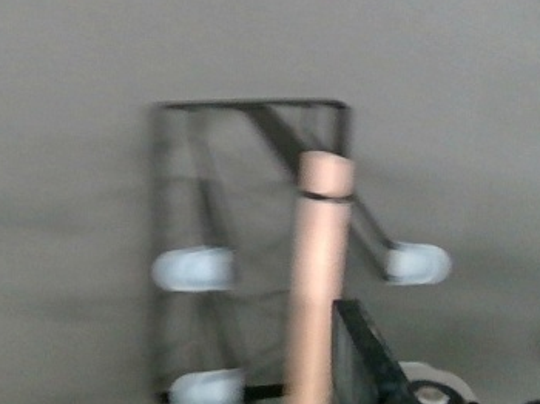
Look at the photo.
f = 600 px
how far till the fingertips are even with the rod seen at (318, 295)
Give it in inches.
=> 3.0
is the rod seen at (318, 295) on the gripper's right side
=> yes
